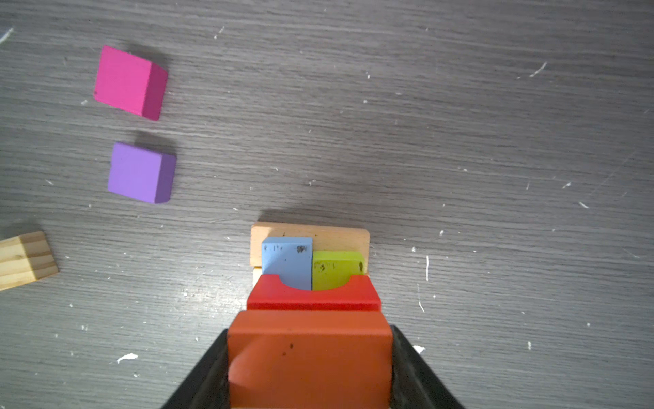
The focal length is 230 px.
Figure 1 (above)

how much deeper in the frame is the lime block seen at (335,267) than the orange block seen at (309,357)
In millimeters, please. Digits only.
51

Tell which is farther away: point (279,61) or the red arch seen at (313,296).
point (279,61)

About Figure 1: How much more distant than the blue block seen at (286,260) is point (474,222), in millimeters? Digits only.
26

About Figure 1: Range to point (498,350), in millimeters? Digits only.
165

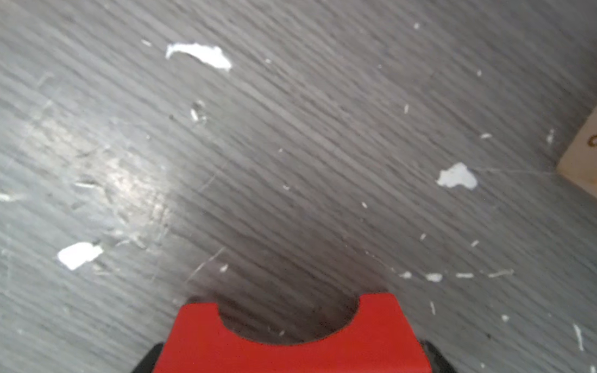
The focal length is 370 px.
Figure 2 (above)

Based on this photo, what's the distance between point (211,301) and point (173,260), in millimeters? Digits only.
15

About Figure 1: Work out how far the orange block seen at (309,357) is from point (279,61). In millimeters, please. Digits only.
151

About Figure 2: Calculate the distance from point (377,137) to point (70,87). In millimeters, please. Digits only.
79

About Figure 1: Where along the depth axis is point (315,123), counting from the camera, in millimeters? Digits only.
149

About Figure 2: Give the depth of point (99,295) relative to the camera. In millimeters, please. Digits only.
105

